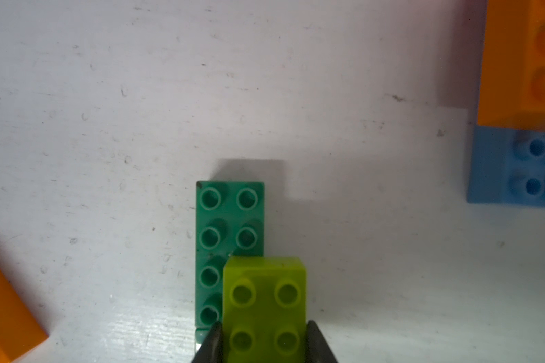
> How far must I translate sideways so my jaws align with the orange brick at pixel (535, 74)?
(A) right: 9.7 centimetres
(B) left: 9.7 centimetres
(A) right: 9.7 centimetres
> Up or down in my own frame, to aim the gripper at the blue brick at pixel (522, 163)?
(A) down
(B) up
(B) up
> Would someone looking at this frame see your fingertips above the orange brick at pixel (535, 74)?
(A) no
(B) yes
(A) no
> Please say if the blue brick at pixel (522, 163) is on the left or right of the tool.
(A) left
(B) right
(B) right
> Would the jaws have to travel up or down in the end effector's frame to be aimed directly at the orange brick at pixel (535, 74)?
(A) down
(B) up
(B) up
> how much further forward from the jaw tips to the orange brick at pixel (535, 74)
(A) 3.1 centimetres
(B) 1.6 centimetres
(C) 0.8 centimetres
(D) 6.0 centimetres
(A) 3.1 centimetres
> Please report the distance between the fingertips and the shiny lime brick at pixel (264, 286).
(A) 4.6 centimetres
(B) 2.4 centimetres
(B) 2.4 centimetres
